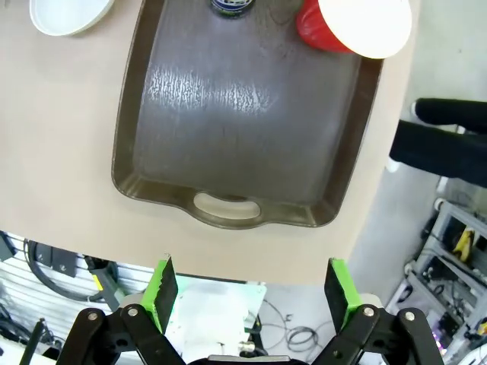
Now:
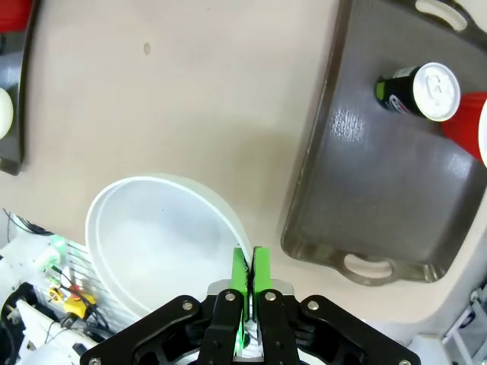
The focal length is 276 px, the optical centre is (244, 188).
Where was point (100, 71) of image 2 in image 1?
out of view
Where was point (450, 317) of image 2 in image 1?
[387, 291]
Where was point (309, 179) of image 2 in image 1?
[138, 102]
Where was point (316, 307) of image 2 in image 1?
on the gripper
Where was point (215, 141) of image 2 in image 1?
[49, 76]
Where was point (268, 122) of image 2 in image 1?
[96, 47]
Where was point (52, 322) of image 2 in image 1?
out of view
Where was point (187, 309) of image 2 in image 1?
on the gripper
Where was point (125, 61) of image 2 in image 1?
out of view
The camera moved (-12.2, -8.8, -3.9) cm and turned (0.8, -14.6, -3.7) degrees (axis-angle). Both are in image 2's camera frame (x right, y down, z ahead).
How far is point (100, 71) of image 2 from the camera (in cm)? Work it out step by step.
In image 1: out of view, so can't triangulate
Estimated depth ≈ 34.0 cm
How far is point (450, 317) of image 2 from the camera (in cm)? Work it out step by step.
In image 1: (387, 291)
Lens distortion: too large to triangulate
Estimated depth ≈ 149.9 cm
